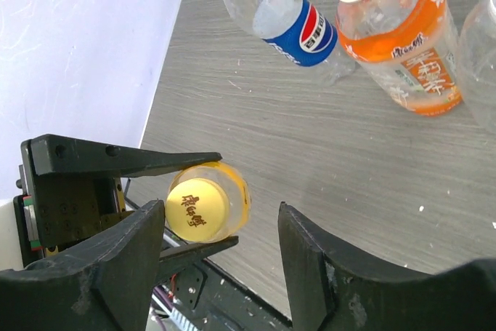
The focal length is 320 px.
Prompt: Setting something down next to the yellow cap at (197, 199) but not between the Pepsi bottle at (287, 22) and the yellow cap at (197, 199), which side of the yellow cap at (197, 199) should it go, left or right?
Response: Left

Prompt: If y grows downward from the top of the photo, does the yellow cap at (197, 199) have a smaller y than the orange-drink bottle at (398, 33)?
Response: No

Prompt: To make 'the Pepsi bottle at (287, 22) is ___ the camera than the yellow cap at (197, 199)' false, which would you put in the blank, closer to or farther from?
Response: Closer to

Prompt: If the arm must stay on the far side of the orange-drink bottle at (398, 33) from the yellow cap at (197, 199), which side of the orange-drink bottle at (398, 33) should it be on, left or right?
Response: Right

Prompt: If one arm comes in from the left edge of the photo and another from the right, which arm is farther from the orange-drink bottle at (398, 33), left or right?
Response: Left

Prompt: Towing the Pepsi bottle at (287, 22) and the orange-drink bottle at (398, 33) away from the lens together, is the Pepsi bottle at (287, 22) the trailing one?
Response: No

